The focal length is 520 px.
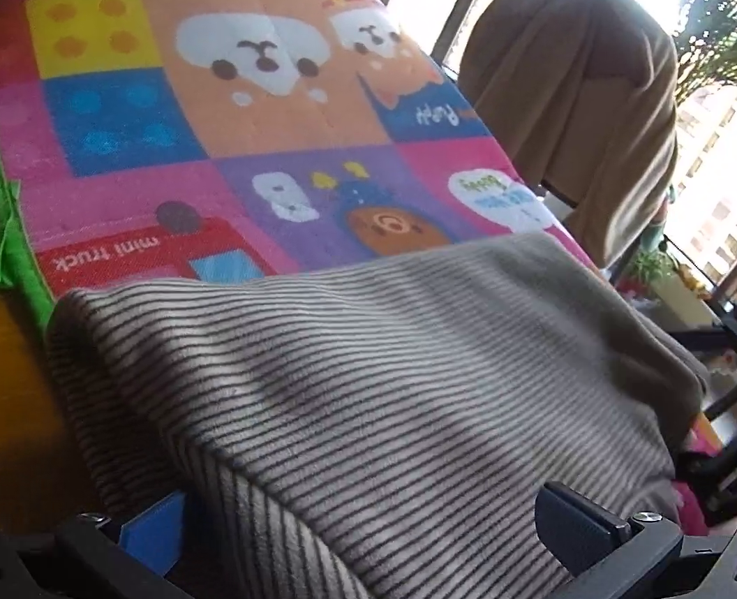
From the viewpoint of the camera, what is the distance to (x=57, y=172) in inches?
10.13

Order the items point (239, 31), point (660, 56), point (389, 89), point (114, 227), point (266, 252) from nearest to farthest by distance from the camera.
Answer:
point (114, 227), point (266, 252), point (239, 31), point (389, 89), point (660, 56)

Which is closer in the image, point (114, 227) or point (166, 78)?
point (114, 227)

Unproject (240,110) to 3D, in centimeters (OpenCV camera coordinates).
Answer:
(-9.7, -14.7, 37.6)

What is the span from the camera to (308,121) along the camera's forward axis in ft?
1.36

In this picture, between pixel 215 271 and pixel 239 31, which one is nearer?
pixel 215 271

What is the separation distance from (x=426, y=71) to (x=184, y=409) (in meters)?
0.50

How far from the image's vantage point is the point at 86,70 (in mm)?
314

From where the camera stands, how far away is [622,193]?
1066 millimetres

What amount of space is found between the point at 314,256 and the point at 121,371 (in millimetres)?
190

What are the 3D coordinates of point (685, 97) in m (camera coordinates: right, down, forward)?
(1.062, -0.717, 1.447)

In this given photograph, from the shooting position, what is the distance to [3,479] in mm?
130

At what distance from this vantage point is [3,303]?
0.594 feet

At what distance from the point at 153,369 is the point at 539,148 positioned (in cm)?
116.9

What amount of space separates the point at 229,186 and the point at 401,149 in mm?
193

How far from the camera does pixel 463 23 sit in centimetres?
229.5

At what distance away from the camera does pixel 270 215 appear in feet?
1.05

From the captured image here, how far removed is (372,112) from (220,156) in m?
0.18

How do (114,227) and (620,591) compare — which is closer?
(620,591)

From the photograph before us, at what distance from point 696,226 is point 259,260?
198.6 cm

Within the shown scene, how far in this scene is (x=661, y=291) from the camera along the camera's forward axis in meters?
1.67

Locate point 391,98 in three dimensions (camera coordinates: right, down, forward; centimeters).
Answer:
(2.3, -19.9, 48.9)

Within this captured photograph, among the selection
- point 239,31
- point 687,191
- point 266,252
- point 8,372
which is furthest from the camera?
point 687,191
